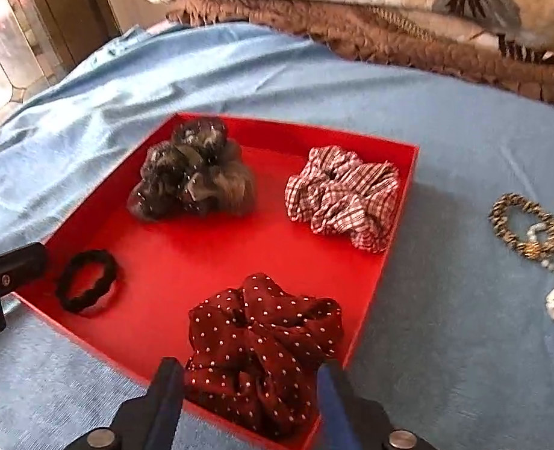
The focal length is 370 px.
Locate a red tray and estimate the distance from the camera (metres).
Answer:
(196, 253), 0.262 metres

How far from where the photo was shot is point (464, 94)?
15.52 inches

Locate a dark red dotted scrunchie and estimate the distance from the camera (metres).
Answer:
[262, 352], 0.161 metres

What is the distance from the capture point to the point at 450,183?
288 mm

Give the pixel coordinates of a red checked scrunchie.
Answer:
[343, 199]

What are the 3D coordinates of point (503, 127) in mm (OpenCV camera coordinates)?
(247, -112, 339)

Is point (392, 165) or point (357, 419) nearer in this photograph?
point (357, 419)

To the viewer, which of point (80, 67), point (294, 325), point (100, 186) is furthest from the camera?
point (80, 67)

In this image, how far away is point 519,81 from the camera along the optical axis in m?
0.388

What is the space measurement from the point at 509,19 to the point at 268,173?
1.177 feet

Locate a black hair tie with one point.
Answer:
(88, 280)

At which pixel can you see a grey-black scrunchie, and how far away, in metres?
(192,178), 0.260 metres

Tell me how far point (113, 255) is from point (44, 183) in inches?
8.05

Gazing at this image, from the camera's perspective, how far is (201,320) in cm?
18.3

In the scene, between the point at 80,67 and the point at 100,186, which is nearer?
the point at 100,186

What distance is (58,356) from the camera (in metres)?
0.211

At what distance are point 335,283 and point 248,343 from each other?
0.081m

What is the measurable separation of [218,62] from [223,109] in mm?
159

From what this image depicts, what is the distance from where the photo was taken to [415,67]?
1.503 ft

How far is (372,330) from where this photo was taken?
0.209 m

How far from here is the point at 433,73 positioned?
0.444m

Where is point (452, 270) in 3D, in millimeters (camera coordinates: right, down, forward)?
(120, 28, 230)
